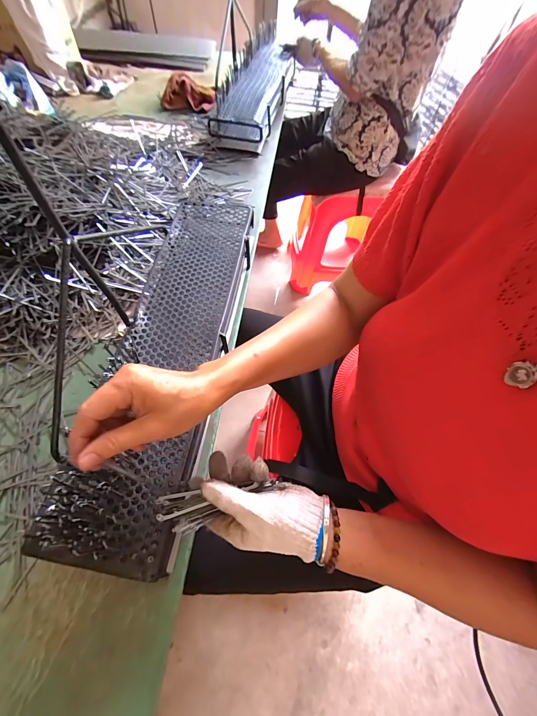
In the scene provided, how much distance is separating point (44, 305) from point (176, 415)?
0.441 meters

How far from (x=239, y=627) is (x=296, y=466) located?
645 mm

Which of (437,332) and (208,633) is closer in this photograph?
(437,332)

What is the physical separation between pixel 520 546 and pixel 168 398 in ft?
0.941

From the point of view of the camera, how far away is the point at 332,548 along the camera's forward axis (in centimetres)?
26.6

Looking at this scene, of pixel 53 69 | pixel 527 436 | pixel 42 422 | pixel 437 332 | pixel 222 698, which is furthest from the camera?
pixel 53 69

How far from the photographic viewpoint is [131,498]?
0.315 metres

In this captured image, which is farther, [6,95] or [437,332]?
[6,95]

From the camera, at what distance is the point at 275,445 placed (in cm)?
57.3

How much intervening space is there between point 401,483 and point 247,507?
16.0 cm

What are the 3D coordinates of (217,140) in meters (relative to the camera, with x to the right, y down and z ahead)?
(-0.152, -0.628, 0.846)

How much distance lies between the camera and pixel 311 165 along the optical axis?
3.249 feet

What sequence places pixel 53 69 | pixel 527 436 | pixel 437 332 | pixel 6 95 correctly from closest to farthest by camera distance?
pixel 527 436, pixel 437 332, pixel 6 95, pixel 53 69

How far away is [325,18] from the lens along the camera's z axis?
1.134m

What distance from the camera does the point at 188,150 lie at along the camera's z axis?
2.728ft

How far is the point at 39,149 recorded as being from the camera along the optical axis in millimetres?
590

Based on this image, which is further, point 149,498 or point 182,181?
point 182,181

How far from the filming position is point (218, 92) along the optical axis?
2.675 feet

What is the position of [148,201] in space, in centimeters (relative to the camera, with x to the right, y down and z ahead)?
(-27.9, -35.5, 65.8)

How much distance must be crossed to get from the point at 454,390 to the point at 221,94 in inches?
39.38

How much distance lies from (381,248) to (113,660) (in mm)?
523

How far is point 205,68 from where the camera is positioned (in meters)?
1.122

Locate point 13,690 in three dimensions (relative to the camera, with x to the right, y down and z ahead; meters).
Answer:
(-0.274, 0.356, 0.292)
